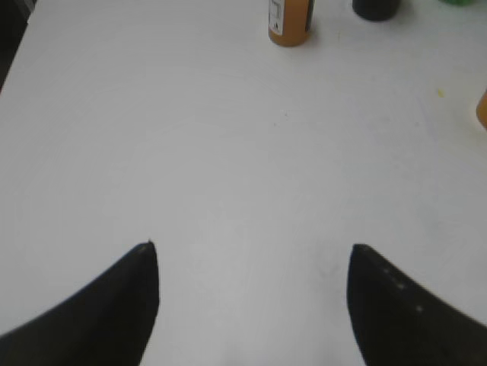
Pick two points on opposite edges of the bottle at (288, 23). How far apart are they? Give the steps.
Actual size ≈ 4.7 cm
Endpoints: (268, 23), (310, 23)
Size in the image = 310 - 268 = 42 px
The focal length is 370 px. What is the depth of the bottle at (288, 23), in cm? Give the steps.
Distance = focal length · actual size / size in the image = 370 · 4.7 / 42 = 41.4 cm
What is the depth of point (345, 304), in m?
0.292
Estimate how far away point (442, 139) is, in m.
0.369
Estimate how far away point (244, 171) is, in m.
0.358
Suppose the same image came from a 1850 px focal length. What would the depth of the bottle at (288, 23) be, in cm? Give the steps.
Distance = focal length · actual size / size in the image = 1850 · 4.7 / 42 = 207.0 cm
